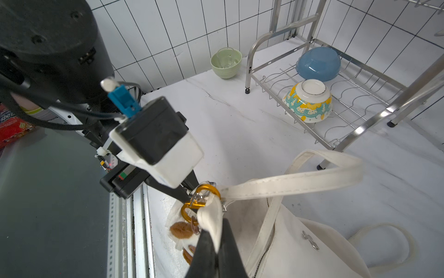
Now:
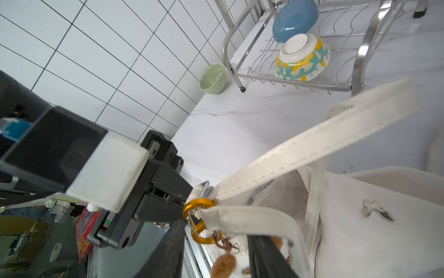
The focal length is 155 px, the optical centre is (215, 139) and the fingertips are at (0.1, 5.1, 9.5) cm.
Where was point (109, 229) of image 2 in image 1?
[124, 182]
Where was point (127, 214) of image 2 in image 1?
[142, 176]
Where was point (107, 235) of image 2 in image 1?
[121, 185]
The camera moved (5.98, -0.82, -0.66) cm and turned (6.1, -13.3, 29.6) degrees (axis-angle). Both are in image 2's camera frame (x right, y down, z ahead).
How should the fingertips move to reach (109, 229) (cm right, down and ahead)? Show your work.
Match in image 1: (124, 182)
Lens distortion: small
Corrected for the turn = (124, 182) rotated by (-6.1, 13.3, -29.6) degrees = (198, 225)
Disparity in x = 198 − 109 = 89 px
Pixels from centre = 198 − 215 = -17 px
Depth = (focal length × move right − pixels from centre × move ahead) ÷ disparity = (155 × 5.98 − (-17) × (-0.66)) ÷ 89 = (926.9 − 11.22) ÷ 89 = 915.68 ÷ 89 = 10.3 cm
Right of the camera ≈ -7.0 cm
Down from the camera ≈ 5.6 cm
From the fingertips = (right, down, depth) − fingertips = (-7.0, 5.6, 10.3) − (0.1, 5.1, 9.5) = (-7.1, 0.5, 0.8) cm
Would the fingertips close on that exact spot? no
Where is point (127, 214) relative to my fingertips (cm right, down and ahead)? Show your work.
Match in image 1: (142, 176)
Lens distortion: small
Corrected for the turn = (142, 176) rotated by (-6.1, 13.3, -29.6) degrees = (209, 213)
Disparity in x = 209 − 127 = 82 px
Pixels from centre = 209 − 215 = -6 px
Depth = (focal length × move right − pixels from centre × move ahead) ÷ disparity = (155 × 5.98 − (-6) × (-0.66)) ÷ 82 = (926.9 − 3.96) ÷ 82 = 922.94 ÷ 82 = 11.3 cm
Right of the camera ≈ -6.4 cm
Down from the camera ≈ 5.1 cm
From the fingertips = (right, down, depth) − fingertips = (-6.4, 5.1, 11.3) − (0.1, 5.1, 9.5) = (-6.5, 0.0, 1.8) cm
Would the fingertips close on that exact spot? no
